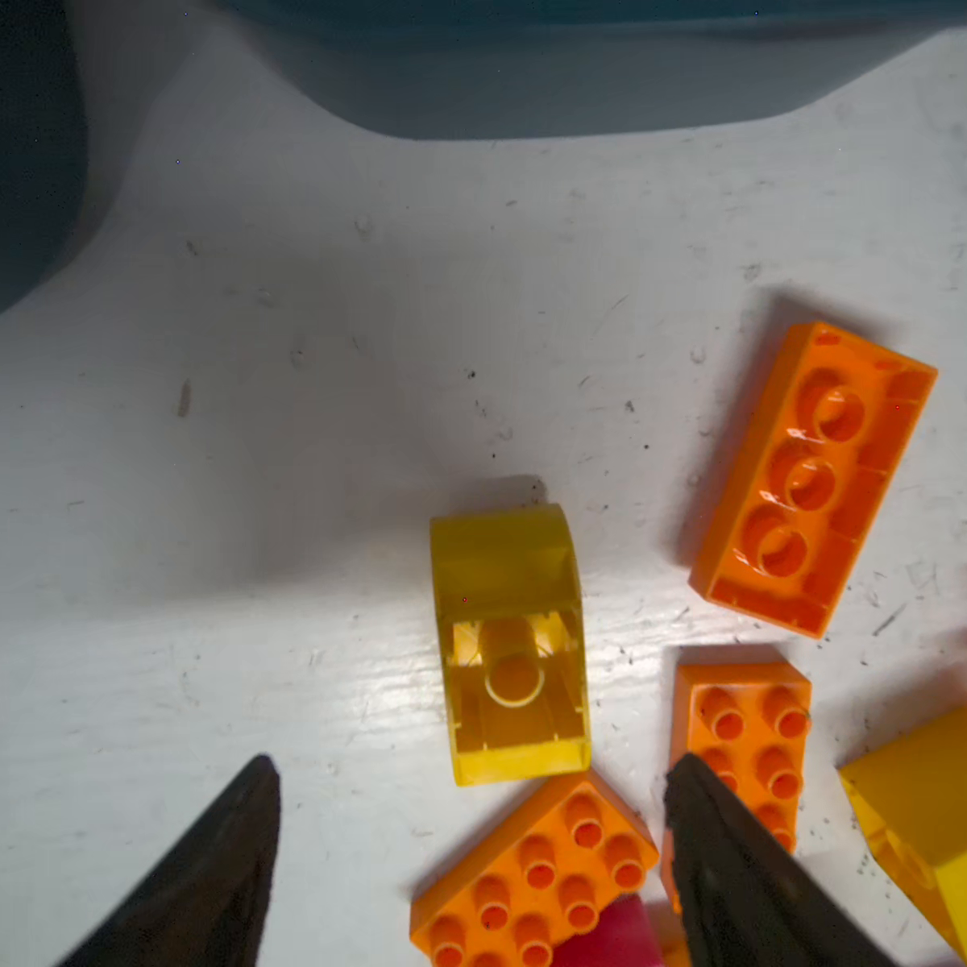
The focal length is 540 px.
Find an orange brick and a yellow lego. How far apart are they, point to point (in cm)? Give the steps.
Orange brick: at (841, 404), depth ≈ 12.7 cm
Yellow lego: at (503, 558), depth ≈ 11.9 cm
Gap in the image plane ≈ 8.6 cm
Depth gap = 12.7 - 11.9 = 0.8 cm
Total distance = √(gap in the image plane² + depth gap²) = √(8.6² + 0.8²) = 8.6 cm
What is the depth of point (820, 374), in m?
0.123
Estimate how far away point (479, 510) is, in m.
0.136
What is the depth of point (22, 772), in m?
0.142
